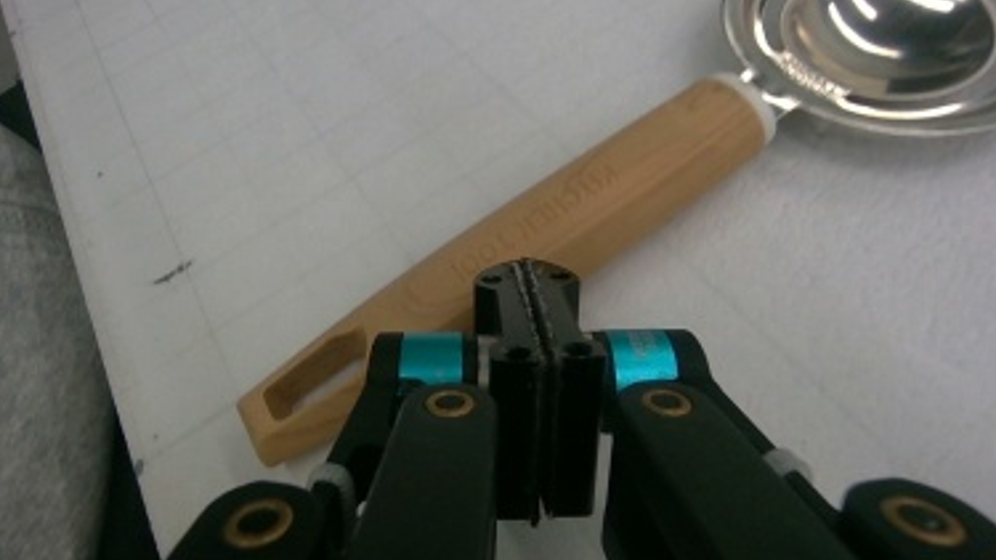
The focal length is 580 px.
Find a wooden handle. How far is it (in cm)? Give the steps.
Position in the image: (617, 192)
Edges: (247, 431), (761, 102)
Apparent size = √((761 − 247)² + (431 − 102)²) = 610 px
True size ≈ 12.6 cm
Depth = focal length × true size ÷ apparent size = 580 × 12.6 ÷ 610 = 12.0 cm
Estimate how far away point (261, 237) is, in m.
0.146
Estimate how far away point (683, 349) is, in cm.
7.8
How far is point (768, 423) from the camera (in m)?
0.102
